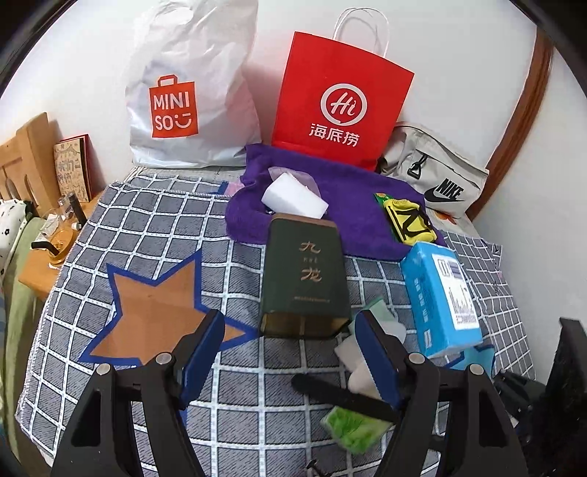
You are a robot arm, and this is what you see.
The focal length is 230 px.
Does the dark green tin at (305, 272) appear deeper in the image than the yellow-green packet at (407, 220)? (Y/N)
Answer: N.
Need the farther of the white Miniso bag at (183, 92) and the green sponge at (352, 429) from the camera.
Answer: The white Miniso bag.
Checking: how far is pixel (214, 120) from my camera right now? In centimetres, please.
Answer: 28.0 centimetres.
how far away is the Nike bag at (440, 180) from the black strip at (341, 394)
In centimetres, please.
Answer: 49.4 centimetres.
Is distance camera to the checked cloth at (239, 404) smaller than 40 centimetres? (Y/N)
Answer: Y.
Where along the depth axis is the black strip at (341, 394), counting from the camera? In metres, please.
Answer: 0.178 metres.
